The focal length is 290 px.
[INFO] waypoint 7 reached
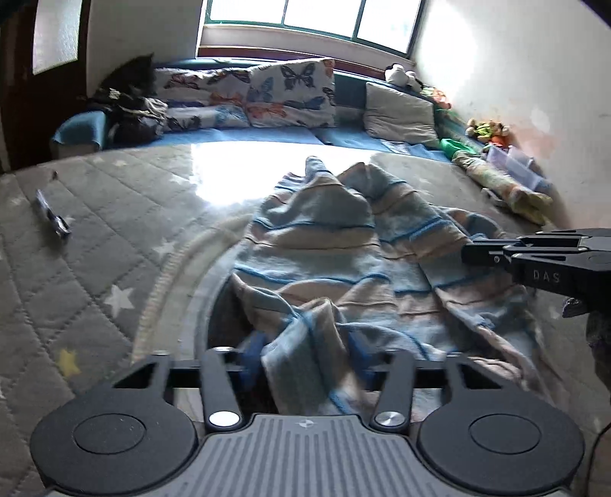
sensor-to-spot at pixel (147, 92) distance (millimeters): 1304
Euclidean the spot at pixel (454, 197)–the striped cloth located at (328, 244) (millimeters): 309
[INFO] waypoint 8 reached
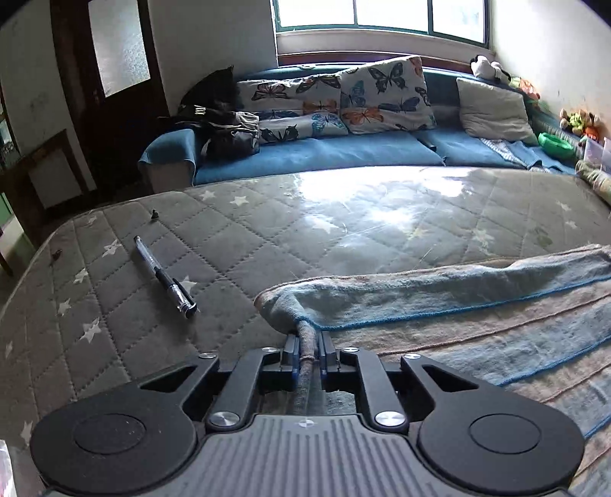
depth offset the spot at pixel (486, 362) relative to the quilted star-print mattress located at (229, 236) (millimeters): -133
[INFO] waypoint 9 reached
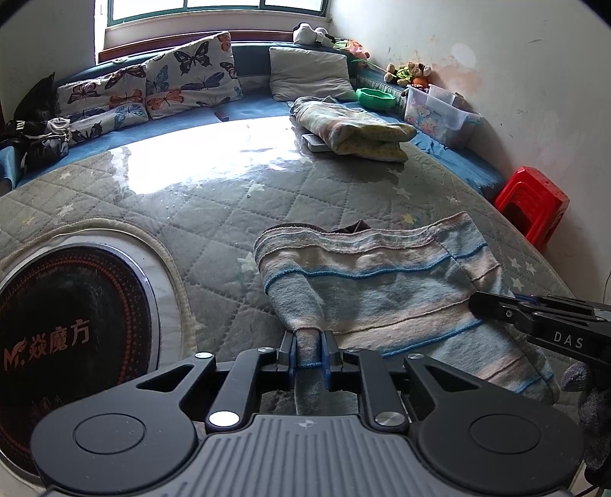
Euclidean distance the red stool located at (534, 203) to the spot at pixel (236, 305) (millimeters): 1405
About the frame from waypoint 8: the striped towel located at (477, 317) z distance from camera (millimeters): 164
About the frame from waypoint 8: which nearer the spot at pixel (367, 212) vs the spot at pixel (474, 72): spot at pixel (367, 212)
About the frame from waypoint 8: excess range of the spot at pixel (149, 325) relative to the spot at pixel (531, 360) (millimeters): 65
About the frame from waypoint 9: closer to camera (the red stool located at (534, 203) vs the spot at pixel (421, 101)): red stool located at (534, 203)
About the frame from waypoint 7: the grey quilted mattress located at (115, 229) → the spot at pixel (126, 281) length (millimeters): 78
